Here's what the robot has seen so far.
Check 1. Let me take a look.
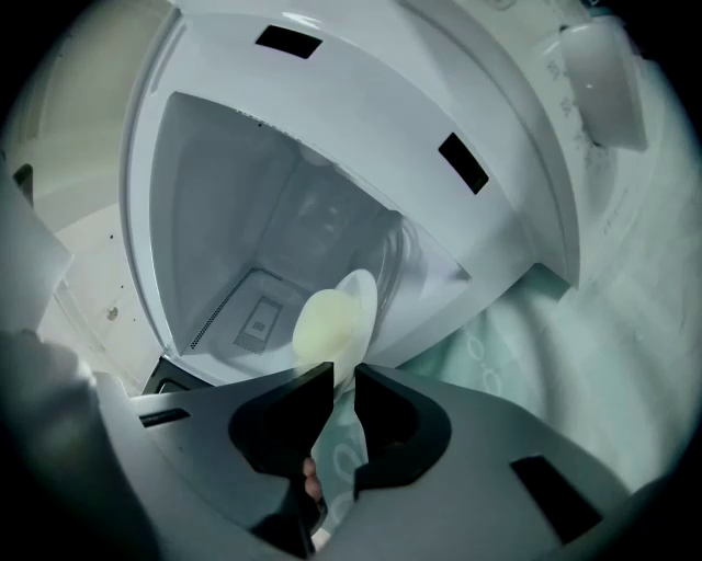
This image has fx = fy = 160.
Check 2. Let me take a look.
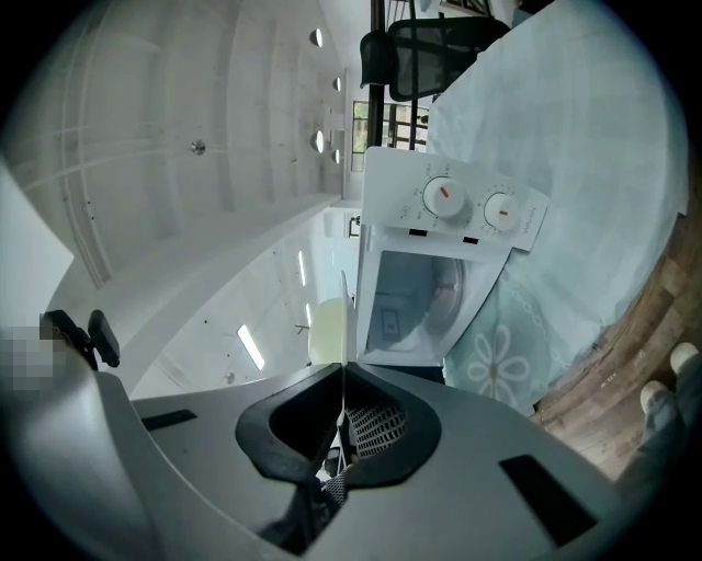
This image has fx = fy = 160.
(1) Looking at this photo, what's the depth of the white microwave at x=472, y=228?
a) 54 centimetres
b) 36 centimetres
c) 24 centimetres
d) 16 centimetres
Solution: d) 16 centimetres
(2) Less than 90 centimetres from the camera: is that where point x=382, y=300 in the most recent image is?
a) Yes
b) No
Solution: a) Yes
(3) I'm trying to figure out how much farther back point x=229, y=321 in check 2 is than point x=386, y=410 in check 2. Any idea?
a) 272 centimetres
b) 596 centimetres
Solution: a) 272 centimetres
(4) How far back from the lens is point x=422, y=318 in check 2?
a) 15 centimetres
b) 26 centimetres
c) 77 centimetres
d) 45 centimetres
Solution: d) 45 centimetres
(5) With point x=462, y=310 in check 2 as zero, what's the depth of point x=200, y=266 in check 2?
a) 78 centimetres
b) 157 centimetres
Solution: a) 78 centimetres
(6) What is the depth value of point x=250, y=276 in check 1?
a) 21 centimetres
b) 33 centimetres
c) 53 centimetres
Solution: b) 33 centimetres
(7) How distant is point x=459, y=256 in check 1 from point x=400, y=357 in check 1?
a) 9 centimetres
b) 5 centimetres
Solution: a) 9 centimetres
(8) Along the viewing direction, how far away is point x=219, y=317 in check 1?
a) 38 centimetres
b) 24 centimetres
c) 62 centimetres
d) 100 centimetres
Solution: b) 24 centimetres
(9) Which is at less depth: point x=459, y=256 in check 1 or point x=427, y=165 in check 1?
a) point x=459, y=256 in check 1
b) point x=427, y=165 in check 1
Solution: b) point x=427, y=165 in check 1
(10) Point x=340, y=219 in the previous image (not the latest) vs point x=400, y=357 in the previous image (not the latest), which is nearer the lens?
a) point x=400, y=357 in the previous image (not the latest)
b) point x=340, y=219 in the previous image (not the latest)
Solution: a) point x=400, y=357 in the previous image (not the latest)
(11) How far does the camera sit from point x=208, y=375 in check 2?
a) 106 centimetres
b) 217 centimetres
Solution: b) 217 centimetres
